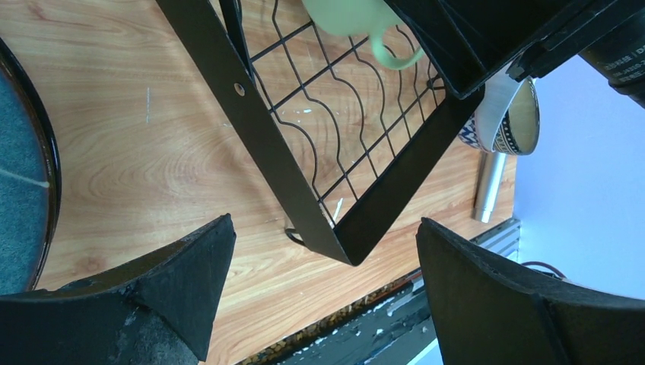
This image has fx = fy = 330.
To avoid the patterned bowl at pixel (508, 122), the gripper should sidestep left.
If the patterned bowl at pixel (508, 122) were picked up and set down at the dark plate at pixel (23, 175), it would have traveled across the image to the left.
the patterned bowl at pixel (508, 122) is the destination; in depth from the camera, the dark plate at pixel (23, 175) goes farther
